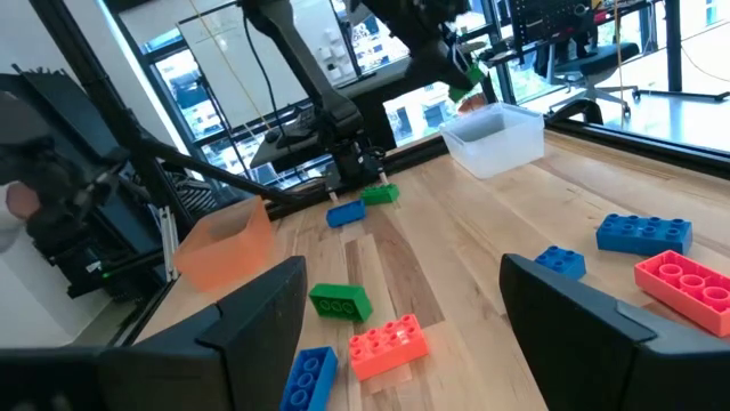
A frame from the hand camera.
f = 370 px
What gripper opening do I need for the red block at column 391, row 344? (in cm) Round it.
=> around 3 cm
How much distance separates the camera from the green block at column 340, row 301? (in cm) Round it.
=> around 38 cm
Could you tell me how long the red block at column 391, row 344 is in the real world? (in cm) Round it.
=> around 6 cm
